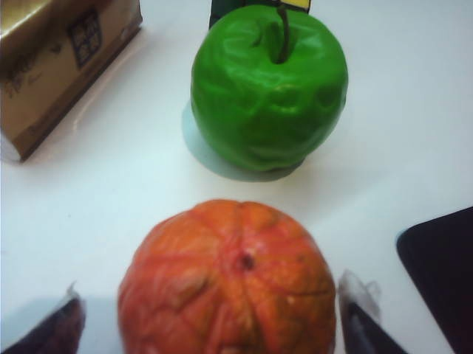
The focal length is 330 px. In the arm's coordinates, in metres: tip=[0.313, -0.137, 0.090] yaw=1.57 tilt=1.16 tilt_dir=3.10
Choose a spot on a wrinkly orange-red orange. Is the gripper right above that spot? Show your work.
Wrinkly orange-red orange: at (229, 278)
Where the gripper would land: (209, 311)
Gap right in the picture ≈ 0.004 m
Gap up in the picture ≈ 0.005 m
Picture right, in the arm's axes = (cos(yaw), sin(yaw)) = (cos(1.57), sin(1.57)) = (0.001, 1.000)
Picture up, in the arm's axes = (-sin(yaw), cos(yaw)) = (-1.000, 0.001)
Move = gap right · picture right + gap up · picture up = 0.004 · (0.001, 1.000) + 0.005 · (-1.000, 0.001) = (-0.005, 0.004) m
New position = tip + move = (0.313, -0.137) + (-0.005, 0.004) = (0.308, -0.133) m
Length of the move = √((-0.005)² + 0.004²) = 0.006 m
Lined up (within 0.02 m)? 0.006 < 0.02, so yes
